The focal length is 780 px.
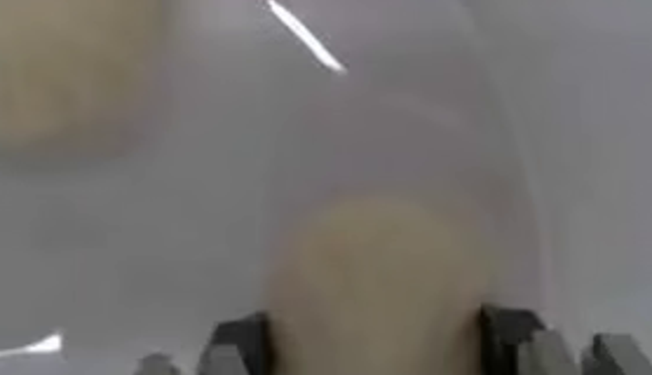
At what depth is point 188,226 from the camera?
257 mm

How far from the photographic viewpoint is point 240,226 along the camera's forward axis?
25.9 cm

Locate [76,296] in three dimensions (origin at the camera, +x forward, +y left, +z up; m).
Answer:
(0.254, 0.081, -0.035)

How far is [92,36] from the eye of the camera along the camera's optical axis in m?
0.242

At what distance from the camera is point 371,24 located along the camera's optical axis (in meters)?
0.263

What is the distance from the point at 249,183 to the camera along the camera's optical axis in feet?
0.849

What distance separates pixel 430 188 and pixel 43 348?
0.138 meters

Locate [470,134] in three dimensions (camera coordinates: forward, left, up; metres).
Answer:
(0.266, -0.050, 0.018)

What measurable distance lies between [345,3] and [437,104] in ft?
0.153

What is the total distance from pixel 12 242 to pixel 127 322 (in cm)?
4.5

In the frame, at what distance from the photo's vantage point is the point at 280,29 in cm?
25.9

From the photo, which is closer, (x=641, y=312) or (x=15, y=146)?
(x=15, y=146)

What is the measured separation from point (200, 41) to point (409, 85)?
0.072 m

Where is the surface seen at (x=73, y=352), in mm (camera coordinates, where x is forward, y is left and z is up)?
(255, 82, -53)

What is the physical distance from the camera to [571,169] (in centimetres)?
27.0

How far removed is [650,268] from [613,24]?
0.294ft

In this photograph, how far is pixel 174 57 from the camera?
255 mm

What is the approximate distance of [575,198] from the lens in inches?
10.64
